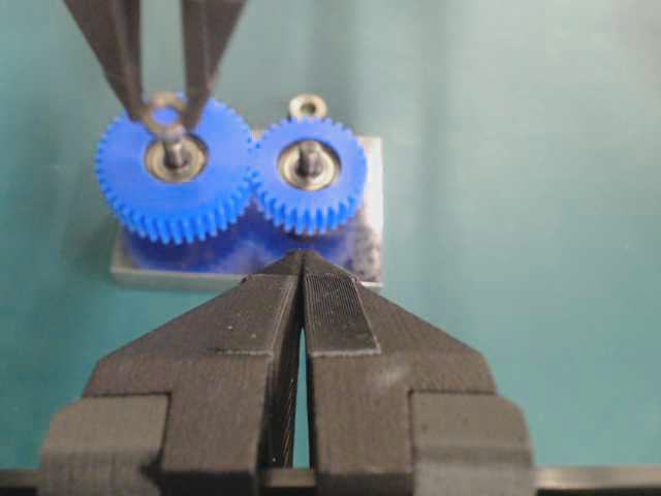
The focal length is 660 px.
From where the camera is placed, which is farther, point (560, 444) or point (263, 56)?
point (263, 56)

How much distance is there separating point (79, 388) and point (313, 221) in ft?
0.512

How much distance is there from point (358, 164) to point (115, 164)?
0.129m

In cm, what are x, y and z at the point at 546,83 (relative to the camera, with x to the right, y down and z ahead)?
(16.5, -11.6, 47.4)

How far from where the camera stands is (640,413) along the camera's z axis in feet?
1.182

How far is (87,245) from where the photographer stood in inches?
15.57

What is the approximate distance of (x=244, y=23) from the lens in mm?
489

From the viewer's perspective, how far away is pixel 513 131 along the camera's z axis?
451 mm

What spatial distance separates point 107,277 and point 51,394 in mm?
73

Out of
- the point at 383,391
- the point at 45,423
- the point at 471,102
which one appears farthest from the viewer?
the point at 471,102

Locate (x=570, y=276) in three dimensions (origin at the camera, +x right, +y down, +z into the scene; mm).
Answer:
(153, 20, 399)

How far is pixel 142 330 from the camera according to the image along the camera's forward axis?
0.372 m

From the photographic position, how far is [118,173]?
343 millimetres

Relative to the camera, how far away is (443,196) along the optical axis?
0.423 meters

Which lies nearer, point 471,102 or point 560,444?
point 560,444

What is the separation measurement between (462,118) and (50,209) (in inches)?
10.94

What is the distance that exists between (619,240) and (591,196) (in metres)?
0.034

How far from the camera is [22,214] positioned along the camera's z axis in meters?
0.404

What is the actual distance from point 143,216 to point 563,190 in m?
0.268

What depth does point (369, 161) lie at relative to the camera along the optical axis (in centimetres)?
40.7

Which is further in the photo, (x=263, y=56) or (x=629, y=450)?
(x=263, y=56)

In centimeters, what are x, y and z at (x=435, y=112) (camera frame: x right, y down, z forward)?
(8.1, -9.1, 45.6)

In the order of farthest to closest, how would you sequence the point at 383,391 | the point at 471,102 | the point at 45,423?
the point at 471,102
the point at 45,423
the point at 383,391
